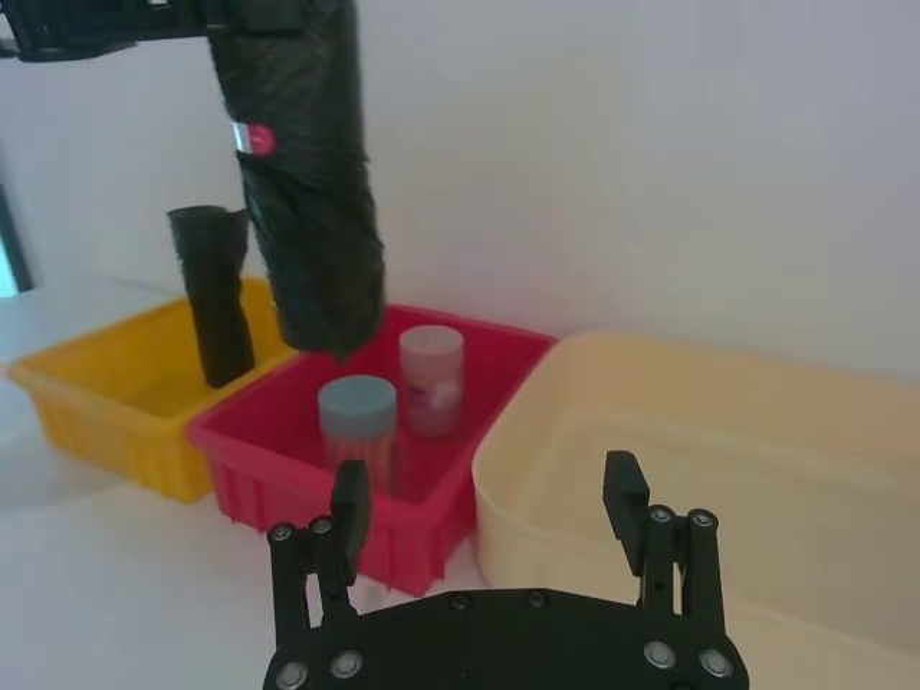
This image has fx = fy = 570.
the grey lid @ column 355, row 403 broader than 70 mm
no
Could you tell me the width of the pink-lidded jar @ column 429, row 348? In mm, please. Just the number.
48
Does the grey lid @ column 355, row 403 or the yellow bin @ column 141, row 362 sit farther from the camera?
yellow bin
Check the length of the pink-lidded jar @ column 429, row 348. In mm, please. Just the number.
88
